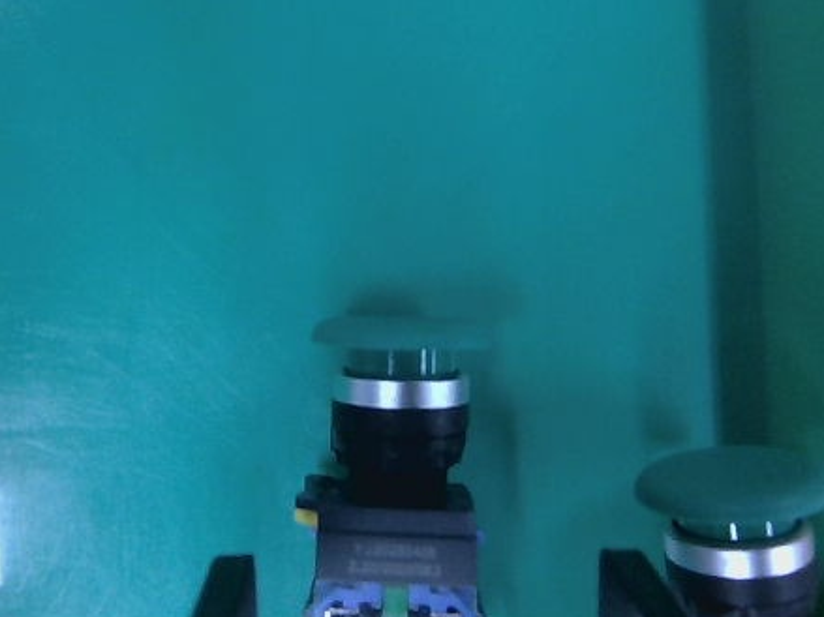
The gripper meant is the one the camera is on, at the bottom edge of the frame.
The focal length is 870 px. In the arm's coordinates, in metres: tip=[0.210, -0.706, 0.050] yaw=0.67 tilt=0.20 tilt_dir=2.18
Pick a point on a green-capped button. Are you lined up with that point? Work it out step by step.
Green-capped button: pixel (393, 552)
Going straight down, the gripper lands at: (420, 583)
Offset right in the image ≈ -0.006 m
Offset up in the image ≈ 0.006 m
Image right, in the arm's axes = (cos(yaw), sin(yaw)) = (cos(0.67), sin(0.67)) = (0.784, 0.621)
Image up, in the arm's axes = (-sin(yaw), cos(yaw)) = (-0.621, 0.784)
Move = offset right · image right + offset up · image up = -0.006 · (0.784, 0.621) + 0.006 · (-0.621, 0.784) = (-0.008, 0.001) m
Target = tip + move = (0.210, -0.706) + (-0.008, 0.001) = (0.202, -0.705) m
Distance to move = √((-0.008)² + 0.001²) = 0.008 m
Lined up (within 0.02 m)? 0.008 < 0.02, so yes
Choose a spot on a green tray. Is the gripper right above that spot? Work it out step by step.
Green tray: pixel (132, 205)
Going straight down, the gripper lands at: (420, 583)
Offset right in the image ≈ -0.065 m
Offset up in the image ≈ 0.084 m
Image right, in the arm's axes = (cos(yaw), sin(yaw)) = (cos(0.67), sin(0.67)) = (0.784, 0.621)
Image up, in the arm's axes = (-sin(yaw), cos(yaw)) = (-0.621, 0.784)
Move = offset right · image right + offset up · image up = -0.065 · (0.784, 0.621) + 0.084 · (-0.621, 0.784) = (-0.103, 0.025) m
Target = tip + move = (0.210, -0.706) + (-0.103, 0.025) = (0.107, -0.681) m
Distance to move = √((-0.103)² + 0.025²) = 0.106 m
Lined up (within 0.02 m)? 0.106 ≥ 0.02, so no
